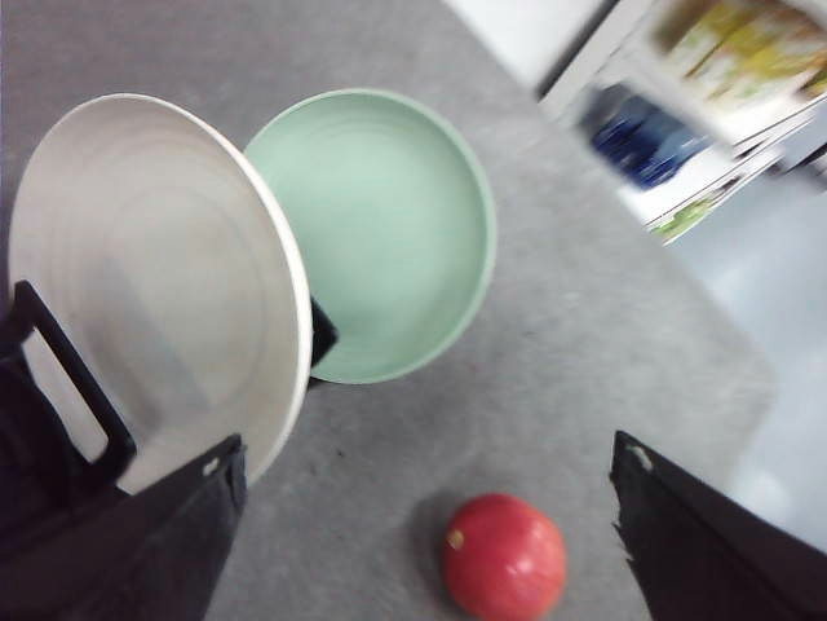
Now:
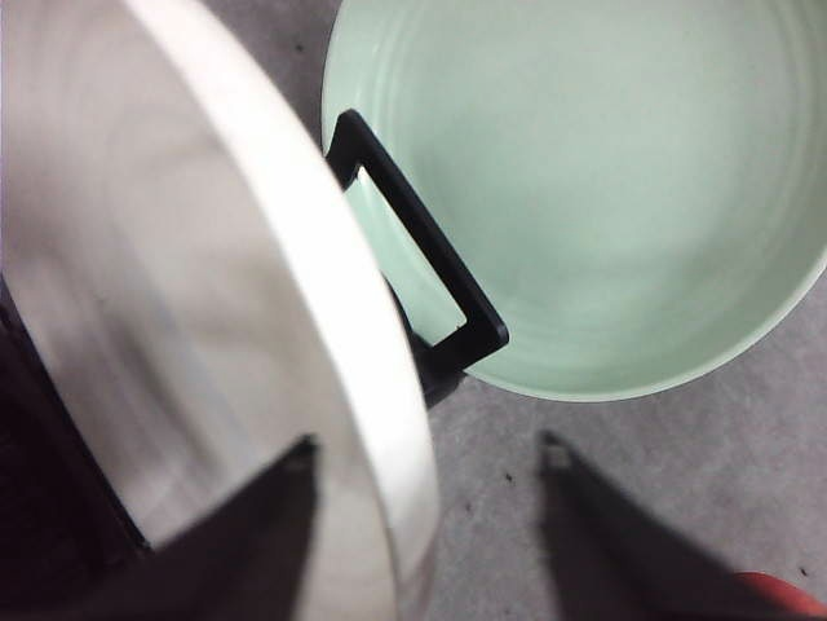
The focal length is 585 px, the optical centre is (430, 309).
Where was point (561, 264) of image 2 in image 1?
[369, 306]
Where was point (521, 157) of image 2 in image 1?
[345, 247]
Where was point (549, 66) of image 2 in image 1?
[359, 200]
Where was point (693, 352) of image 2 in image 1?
[439, 341]
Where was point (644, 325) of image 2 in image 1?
[415, 334]
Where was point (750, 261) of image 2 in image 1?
[461, 292]
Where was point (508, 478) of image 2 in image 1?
[340, 454]
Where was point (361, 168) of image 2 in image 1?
hidden
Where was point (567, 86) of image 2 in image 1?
[369, 210]
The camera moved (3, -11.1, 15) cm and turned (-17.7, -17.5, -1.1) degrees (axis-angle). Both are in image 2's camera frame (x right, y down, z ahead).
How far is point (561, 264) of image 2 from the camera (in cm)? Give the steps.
Match in image 1: (369, 306)
Lens distortion: small
With the camera's turn undone = (369, 306) rotated by (17.7, 17.5, 1.1) degrees = (554, 116)
Shift in y = 116 - 264 = -148 px
Pixels from centre = 116 - 309 = -193 px
Depth = (focal length × move down - pixels from centre × move ahead) / shift = (585 × (-11.1) - (-193) × 15) / (-148) = (-6493.5 - (-2895)) / (-148) = -3598.5 / (-148) = 24.3 cm
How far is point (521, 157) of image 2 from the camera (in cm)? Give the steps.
Match in image 1: (345, 247)
Lens distortion: small
With the camera's turn undone = (345, 247) rotated by (17.7, 17.5, 1.1) degrees = (530, 50)
Shift in y = 50 - 157 = -107 px
Pixels from centre = 50 - 309 = -259 px
Depth = (focal length × move down - pixels from centre × move ahead) / shift = (585 × (-11.1) - (-259) × 15) / (-107) = (-6493.5 - (-3885)) / (-107) = -2608.5 / (-107) = 24.4 cm
